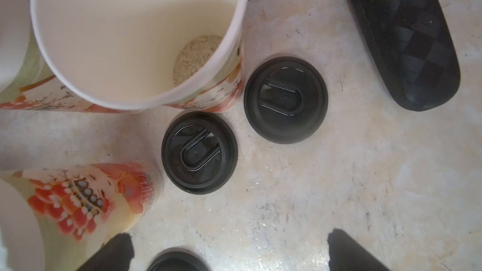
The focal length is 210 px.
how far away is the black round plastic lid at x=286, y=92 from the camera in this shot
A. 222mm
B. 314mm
A.
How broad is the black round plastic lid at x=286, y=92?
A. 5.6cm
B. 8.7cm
B.
